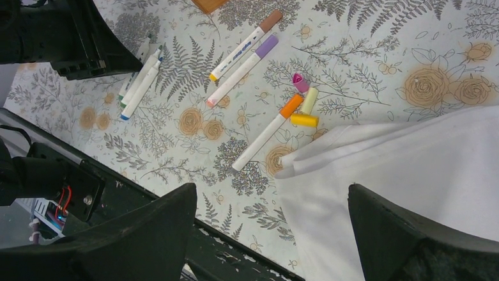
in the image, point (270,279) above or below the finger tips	Below
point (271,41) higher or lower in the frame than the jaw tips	Higher
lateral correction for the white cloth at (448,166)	Right
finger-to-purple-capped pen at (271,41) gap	252 mm
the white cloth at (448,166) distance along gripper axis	62 mm
